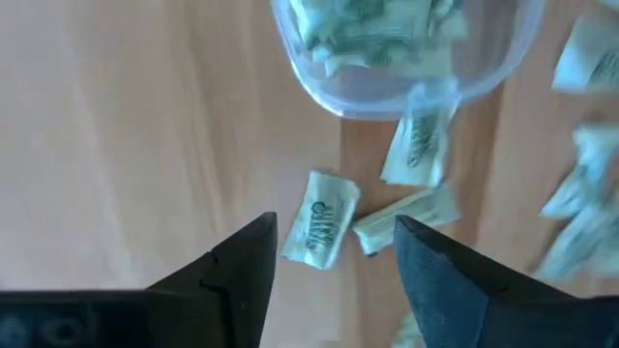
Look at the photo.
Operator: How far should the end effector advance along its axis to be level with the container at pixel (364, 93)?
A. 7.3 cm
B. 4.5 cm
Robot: A
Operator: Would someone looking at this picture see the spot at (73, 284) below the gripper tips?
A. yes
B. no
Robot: A
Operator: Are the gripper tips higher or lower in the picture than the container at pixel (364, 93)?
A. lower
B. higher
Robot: A
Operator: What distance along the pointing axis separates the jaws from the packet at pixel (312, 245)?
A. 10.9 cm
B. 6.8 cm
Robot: B
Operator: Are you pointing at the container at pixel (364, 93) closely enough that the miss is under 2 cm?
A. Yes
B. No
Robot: B
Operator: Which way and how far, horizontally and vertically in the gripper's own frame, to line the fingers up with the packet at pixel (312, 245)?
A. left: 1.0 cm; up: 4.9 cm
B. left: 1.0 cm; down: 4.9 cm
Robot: B
